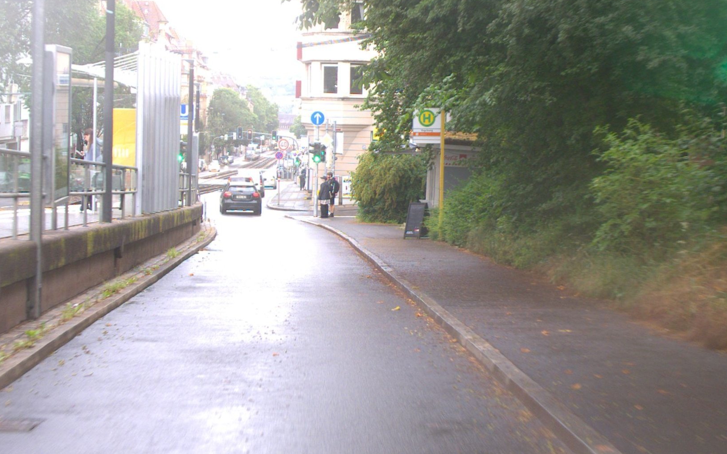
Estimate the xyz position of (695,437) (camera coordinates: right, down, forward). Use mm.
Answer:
(1899, 1198, 8768)

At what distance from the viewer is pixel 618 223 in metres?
21.7

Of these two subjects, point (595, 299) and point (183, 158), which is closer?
point (595, 299)

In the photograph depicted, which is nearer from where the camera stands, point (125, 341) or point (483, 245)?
point (125, 341)

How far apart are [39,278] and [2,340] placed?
1616 millimetres

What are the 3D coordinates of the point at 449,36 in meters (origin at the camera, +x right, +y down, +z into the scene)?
(1.20, -2.64, 21.32)

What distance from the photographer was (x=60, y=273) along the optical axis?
1670 cm

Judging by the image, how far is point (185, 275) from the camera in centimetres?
2558

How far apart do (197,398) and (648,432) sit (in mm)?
3444

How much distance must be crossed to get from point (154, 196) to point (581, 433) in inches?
777

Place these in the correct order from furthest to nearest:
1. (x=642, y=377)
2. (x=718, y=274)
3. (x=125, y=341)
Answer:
(x=718, y=274) > (x=125, y=341) > (x=642, y=377)

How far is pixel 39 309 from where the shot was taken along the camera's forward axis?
602 inches

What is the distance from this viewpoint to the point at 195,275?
2550 cm

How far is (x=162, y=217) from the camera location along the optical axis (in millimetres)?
27879

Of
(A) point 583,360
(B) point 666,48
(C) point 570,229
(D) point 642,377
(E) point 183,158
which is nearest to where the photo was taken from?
(D) point 642,377

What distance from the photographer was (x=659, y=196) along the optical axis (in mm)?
18250

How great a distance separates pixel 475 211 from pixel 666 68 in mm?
15381

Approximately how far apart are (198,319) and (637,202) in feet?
18.6

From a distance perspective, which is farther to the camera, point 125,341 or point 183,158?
point 183,158

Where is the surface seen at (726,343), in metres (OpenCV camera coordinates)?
(3.15, 1.00, 13.30)

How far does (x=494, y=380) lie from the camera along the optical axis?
1206 cm

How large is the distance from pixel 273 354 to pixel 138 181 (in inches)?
486

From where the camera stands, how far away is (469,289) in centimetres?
2108
